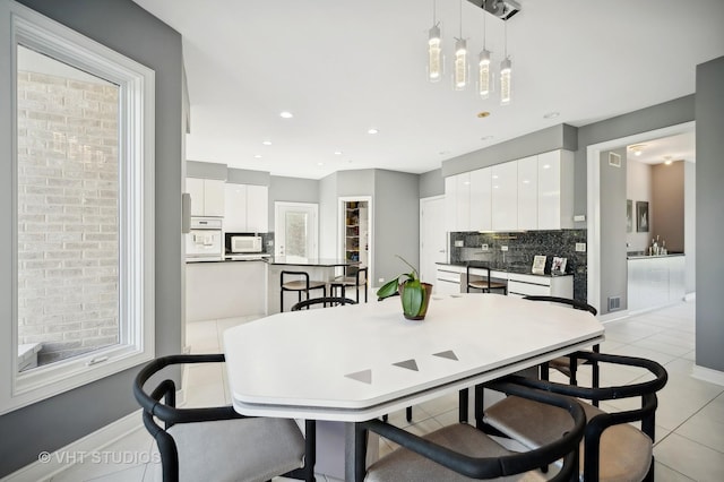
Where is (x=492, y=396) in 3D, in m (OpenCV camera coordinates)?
(0.79, 0.94, 1.91)

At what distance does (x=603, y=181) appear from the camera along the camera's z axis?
4340 mm

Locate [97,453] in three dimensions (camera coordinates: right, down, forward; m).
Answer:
(-1.52, 1.22, 1.82)

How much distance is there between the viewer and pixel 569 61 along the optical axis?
2689 millimetres

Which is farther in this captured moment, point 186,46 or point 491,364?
point 186,46

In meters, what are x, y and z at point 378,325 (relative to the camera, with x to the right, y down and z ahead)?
(0.09, 0.45, 1.67)

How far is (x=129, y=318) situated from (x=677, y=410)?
390 centimetres

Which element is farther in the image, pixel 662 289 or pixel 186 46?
pixel 662 289

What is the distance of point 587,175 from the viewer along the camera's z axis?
4211 millimetres

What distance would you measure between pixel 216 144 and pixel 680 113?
6111 mm

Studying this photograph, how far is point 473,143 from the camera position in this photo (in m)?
5.06

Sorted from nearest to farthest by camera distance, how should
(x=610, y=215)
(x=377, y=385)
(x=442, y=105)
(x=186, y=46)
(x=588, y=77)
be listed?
1. (x=377, y=385)
2. (x=186, y=46)
3. (x=588, y=77)
4. (x=442, y=105)
5. (x=610, y=215)

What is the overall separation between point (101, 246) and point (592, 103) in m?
4.81

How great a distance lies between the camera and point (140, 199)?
2100 mm

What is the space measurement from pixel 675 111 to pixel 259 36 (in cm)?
431

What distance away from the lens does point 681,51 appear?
257 cm

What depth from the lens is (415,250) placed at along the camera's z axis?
24.5 feet

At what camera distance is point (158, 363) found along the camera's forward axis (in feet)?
4.07

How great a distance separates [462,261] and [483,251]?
1.80 ft

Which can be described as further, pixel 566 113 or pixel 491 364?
pixel 566 113

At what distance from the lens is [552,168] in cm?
429

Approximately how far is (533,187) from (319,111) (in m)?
3.16

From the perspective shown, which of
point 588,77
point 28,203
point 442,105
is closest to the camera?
point 28,203
